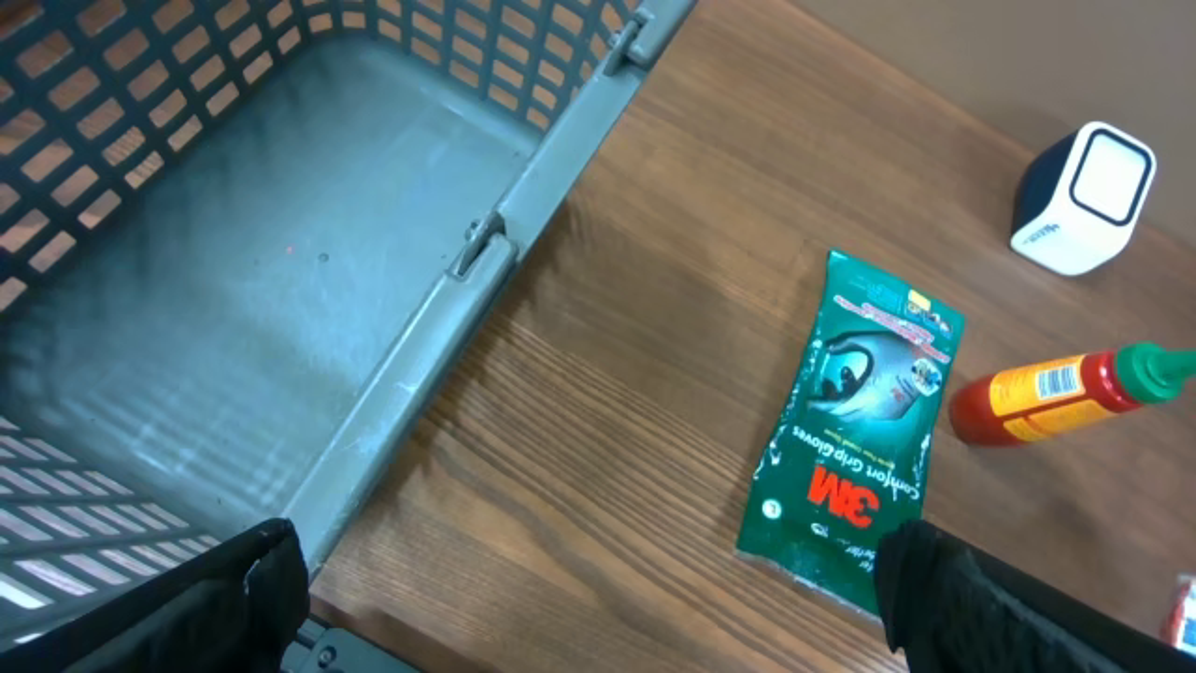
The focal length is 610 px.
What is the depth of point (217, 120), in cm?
43.9
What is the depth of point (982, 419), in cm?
50.1
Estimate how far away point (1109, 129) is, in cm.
58.6
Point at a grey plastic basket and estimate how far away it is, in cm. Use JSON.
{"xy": [292, 165], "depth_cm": 45.0}
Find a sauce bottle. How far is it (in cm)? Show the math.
Location: (1036, 400)
Opposite edges: (1067, 358), (1081, 424)
Size in the image = √((1081 − 1067)² + (424 − 358)²) = 67 px
Actual size ≈ 4.8 cm
Depth = focal length × actual size ÷ size in the image = 610 × 4.8 ÷ 67 = 43.7 cm
